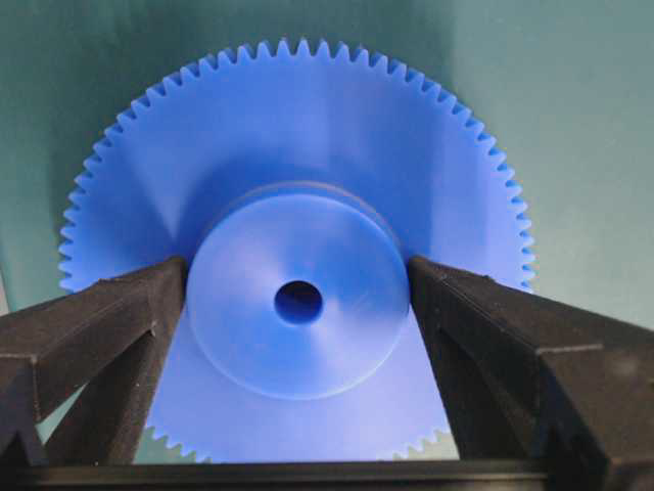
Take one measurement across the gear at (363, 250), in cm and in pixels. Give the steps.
Actual span ≈ 12.3 cm
Opposite edges: (60, 250), (528, 250)
Apparent span = 528 - 60 = 468 px
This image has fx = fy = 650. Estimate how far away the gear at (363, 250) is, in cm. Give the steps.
Depth = focal length * actual span / apparent span = 650 * 12.3 / 468 = 17.1 cm
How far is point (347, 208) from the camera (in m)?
0.156
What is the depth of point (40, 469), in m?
0.098
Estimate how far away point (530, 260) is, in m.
0.171
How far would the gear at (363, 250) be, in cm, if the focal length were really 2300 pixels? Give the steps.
Depth = focal length * actual span / apparent span = 2300 * 12.3 / 468 = 60.4 cm
